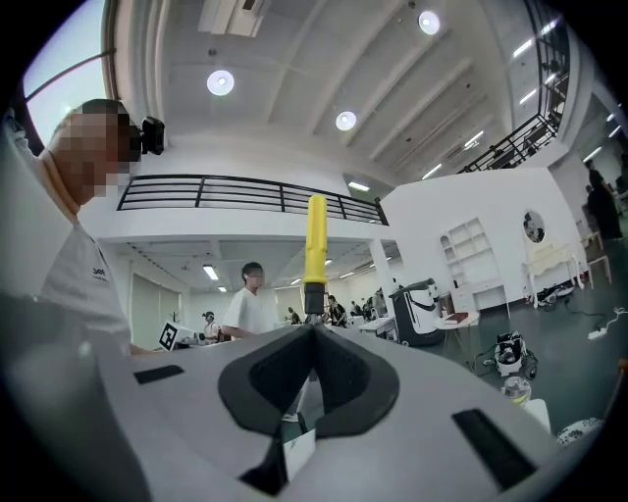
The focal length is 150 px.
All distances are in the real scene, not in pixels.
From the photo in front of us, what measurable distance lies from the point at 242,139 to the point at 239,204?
203.8cm

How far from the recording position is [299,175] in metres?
3.311

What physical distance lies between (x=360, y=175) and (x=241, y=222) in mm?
4187

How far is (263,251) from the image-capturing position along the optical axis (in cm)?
320.1

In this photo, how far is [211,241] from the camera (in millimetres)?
2059

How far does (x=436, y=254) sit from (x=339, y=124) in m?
3.782

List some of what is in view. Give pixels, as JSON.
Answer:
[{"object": "yellow handle", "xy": [314, 241]}]

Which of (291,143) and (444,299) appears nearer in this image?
(444,299)

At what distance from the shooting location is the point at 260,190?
2616mm

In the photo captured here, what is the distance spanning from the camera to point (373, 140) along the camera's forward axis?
4546 millimetres

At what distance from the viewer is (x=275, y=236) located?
7.567 feet

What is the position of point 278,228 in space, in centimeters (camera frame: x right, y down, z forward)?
(-59.8, -36.6, 230.8)

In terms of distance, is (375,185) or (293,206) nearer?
(293,206)

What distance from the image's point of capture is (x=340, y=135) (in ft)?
13.888

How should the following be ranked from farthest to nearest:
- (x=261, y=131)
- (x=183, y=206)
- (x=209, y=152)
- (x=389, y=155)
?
(x=389, y=155) > (x=261, y=131) > (x=209, y=152) > (x=183, y=206)

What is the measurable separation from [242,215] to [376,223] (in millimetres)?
3403

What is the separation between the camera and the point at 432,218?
2.745m

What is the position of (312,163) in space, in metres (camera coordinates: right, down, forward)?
(-0.083, -2.385, 3.627)
